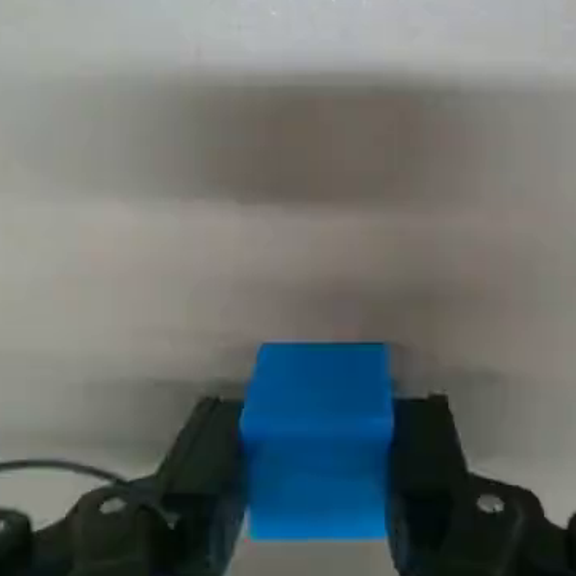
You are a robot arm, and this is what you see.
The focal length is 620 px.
Question: Where along the depth axis is the blue block at (318, 414), counting from the camera? No need to be exact.
Answer: 127 millimeters.

Question: Sanity check: how long is the blue block at (318, 414) really? No need to be exact.
Answer: 47 millimeters.

Question: open gripper how much for the blue block at (318, 414)? No need to be exact.
Answer: 29 millimeters.

